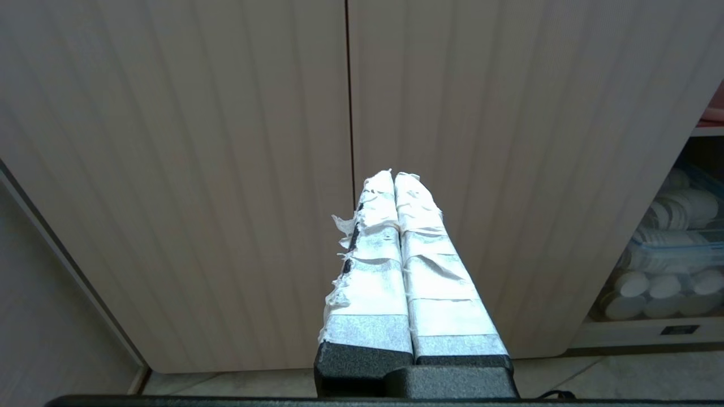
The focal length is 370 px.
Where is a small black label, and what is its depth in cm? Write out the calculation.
Pixel: (677, 329)
Opposite edges: (662, 330), (696, 329)
Size in pixels = sqrt((696 - 662)**2 + (330 - 329)**2) = 34 px
True size ~ 6.9 cm
Distance from the camera = focal length * true size / size in pixels = 370 * 6.9 / 34 = 75.1 cm
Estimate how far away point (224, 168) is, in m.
0.450
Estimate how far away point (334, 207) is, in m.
0.495
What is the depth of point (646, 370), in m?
0.780
